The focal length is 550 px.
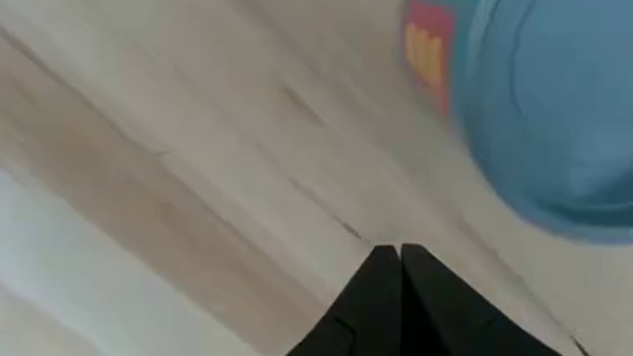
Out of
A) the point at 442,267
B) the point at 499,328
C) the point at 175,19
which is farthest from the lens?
the point at 175,19

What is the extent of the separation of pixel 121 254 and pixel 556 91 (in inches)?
6.77

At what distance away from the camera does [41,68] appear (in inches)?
7.33

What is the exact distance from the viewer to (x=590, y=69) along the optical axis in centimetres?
9.8

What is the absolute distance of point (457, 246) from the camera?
220mm

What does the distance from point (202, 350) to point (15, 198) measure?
0.310 ft

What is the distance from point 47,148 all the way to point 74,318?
0.237 feet

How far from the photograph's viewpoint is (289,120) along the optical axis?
197 millimetres

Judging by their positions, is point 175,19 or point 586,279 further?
point 586,279

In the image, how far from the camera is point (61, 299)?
0.724ft

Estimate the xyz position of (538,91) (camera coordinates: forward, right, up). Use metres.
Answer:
(0.100, 0.041, 0.016)

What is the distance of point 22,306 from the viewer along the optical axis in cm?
22.1

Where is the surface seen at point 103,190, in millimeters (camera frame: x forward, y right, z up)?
(204, -78, -5)

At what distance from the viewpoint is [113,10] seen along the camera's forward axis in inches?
7.09

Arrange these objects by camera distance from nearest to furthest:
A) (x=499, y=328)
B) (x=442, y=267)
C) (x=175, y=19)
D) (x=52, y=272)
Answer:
(x=499, y=328) → (x=442, y=267) → (x=175, y=19) → (x=52, y=272)

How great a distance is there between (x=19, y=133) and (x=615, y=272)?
0.24m

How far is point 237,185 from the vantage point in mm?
206

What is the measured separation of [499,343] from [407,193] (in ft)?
0.48

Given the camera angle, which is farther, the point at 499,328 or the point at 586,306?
the point at 586,306

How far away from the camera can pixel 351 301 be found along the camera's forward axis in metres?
0.08

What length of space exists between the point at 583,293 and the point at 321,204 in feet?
0.40

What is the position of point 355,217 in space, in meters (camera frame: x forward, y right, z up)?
(0.213, 0.015, -0.015)

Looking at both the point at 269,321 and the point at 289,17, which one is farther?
the point at 269,321
